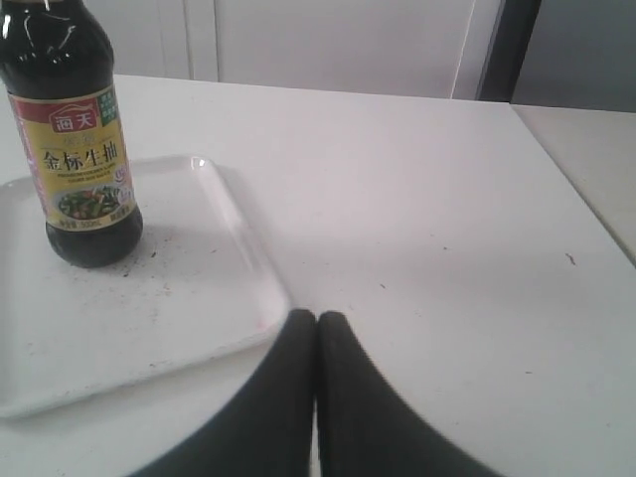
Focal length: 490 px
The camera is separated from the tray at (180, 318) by 13.4 inches.
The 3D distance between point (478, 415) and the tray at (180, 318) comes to 7.9 inches.
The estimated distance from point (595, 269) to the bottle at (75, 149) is 16.0 inches.
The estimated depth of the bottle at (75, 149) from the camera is 12.6 inches.
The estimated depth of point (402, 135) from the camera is 23.5 inches.
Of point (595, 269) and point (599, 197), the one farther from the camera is point (599, 197).
